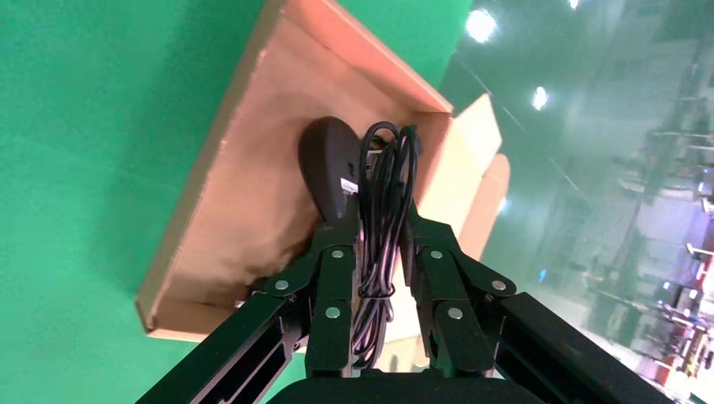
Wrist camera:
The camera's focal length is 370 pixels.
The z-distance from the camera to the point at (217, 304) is 11 inches.
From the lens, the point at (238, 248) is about 11 inches away.
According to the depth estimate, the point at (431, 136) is 14 inches from the camera.
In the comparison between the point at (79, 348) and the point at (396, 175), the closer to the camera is the point at (396, 175).
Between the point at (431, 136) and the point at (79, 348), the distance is 12 inches.
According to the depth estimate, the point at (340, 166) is 12 inches from the camera.
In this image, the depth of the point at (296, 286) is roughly 4 inches.
